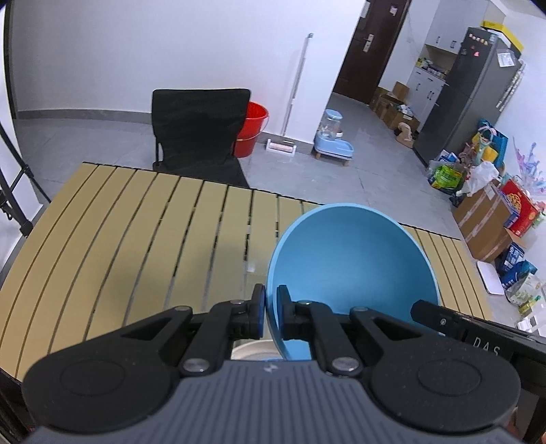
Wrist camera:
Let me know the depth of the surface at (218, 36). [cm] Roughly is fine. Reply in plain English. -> From where the picture was taken, the surface at (218, 36) is about 118 cm away.
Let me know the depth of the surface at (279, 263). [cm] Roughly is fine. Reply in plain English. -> From where the picture was taken, the surface at (279, 263) is about 18 cm away.
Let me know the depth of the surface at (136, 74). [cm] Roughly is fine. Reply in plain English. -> From where the picture was taken, the surface at (136, 74) is about 132 cm away.
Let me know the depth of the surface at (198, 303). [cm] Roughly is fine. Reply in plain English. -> From where the picture was taken, the surface at (198, 303) is about 37 cm away.
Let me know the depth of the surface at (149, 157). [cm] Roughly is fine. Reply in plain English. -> From where the picture was taken, the surface at (149, 157) is about 136 cm away.
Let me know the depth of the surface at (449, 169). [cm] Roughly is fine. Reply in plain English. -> From where the picture was taken, the surface at (449, 169) is about 192 cm away.
